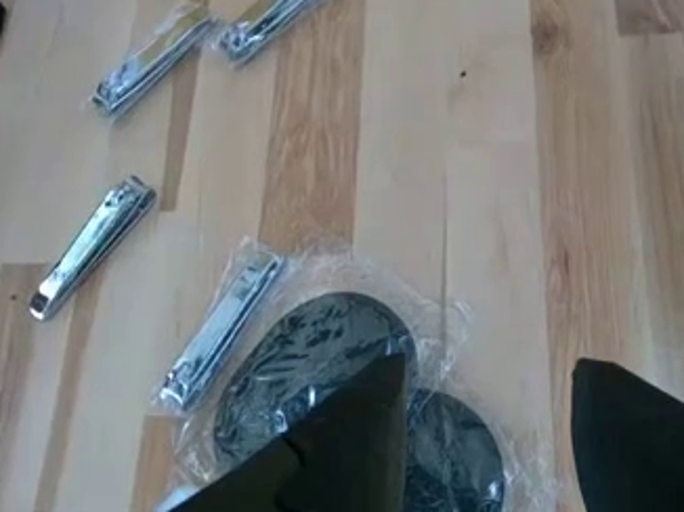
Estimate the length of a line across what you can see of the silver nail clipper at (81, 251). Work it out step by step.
Actual span ≈ 7.9 cm
Opposite edges: (29, 310), (143, 184)
Span in the image = √((143 − 29)² + (310 − 184)²) = 170 px
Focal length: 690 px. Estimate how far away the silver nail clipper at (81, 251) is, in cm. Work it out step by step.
Depth = focal length × actual span / span in the image = 690 × 7.9 / 170 = 32.1 cm
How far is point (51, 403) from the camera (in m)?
0.306
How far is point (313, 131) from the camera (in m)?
0.345
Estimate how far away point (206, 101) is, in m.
0.358
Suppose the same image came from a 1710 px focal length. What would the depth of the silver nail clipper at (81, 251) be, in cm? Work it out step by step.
Depth = focal length × actual span / span in the image = 1710 × 7.9 / 170 = 79.5 cm
